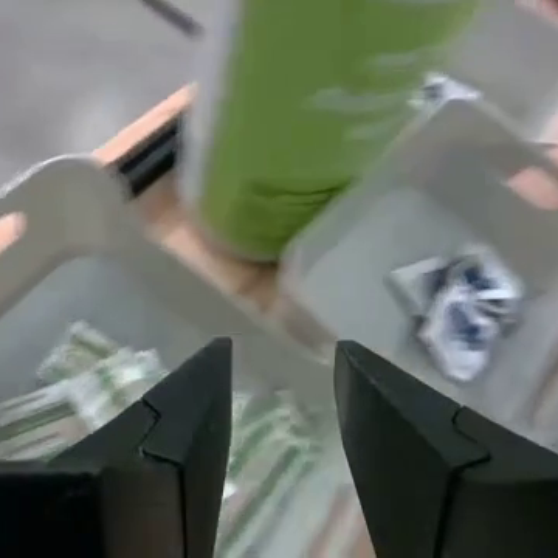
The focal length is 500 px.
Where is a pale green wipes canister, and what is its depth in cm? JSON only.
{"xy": [315, 67], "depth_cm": 18.6}
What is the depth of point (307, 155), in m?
0.23
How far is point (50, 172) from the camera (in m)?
0.22
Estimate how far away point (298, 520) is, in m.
0.25
